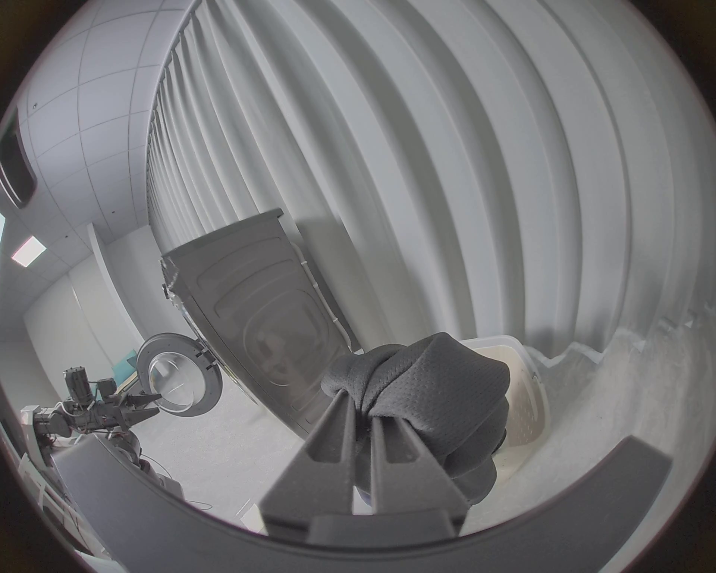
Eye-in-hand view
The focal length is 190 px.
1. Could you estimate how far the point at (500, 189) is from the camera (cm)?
40.3 centimeters
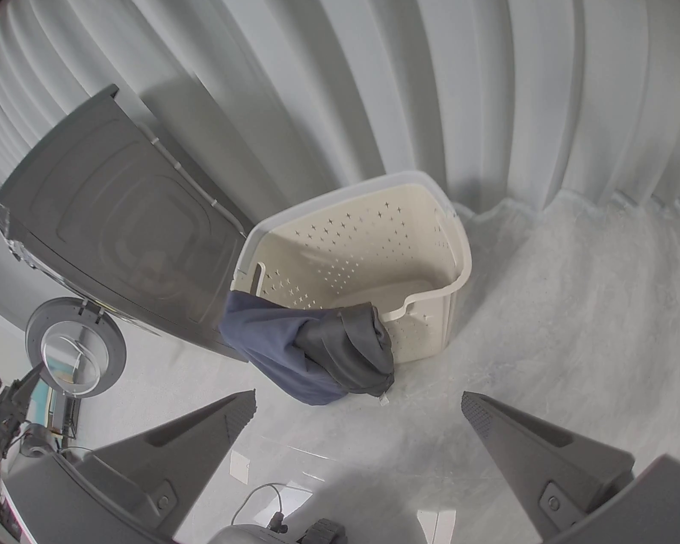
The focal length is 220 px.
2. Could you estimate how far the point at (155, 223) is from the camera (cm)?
45.5 centimeters
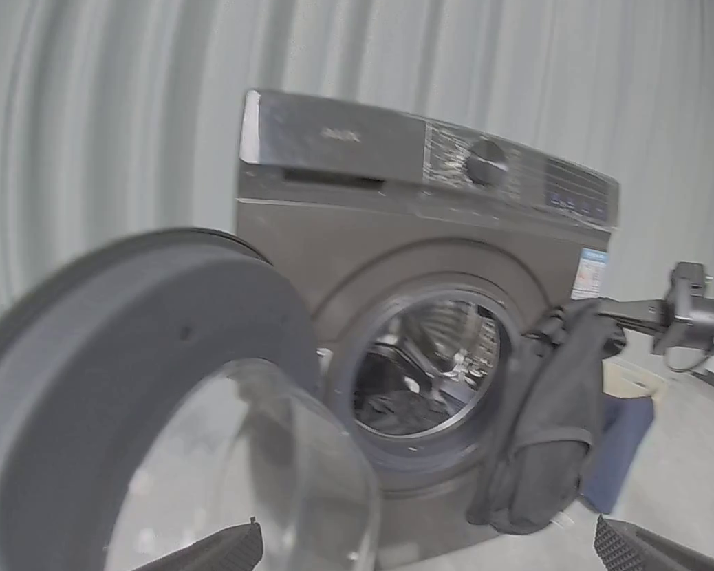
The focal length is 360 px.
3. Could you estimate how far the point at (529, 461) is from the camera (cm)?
32.6 centimeters
